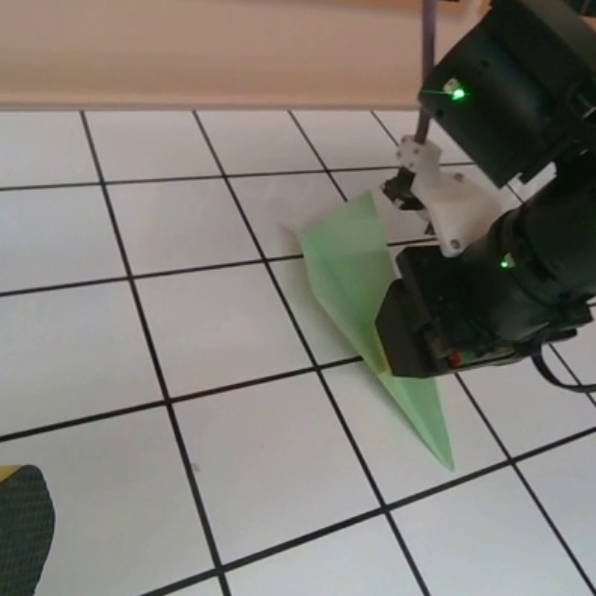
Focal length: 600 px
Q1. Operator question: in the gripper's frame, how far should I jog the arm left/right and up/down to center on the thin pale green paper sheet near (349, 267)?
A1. Right 0.5 inches, down 4.7 inches

